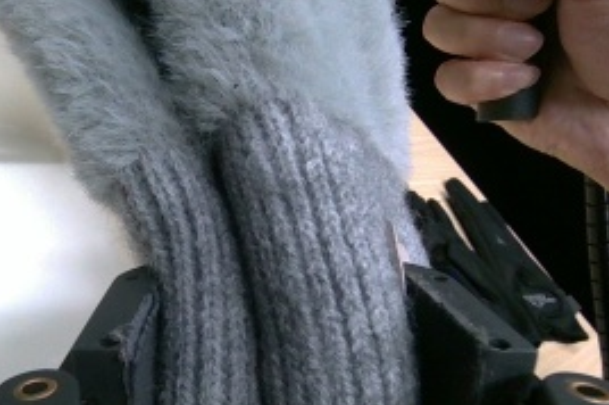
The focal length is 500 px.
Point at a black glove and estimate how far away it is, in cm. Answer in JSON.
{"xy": [548, 303], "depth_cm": 51.4}
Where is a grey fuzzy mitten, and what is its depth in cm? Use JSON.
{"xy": [73, 37], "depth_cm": 8.8}
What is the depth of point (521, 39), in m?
0.192
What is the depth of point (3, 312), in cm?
22.7
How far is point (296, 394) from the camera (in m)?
0.080
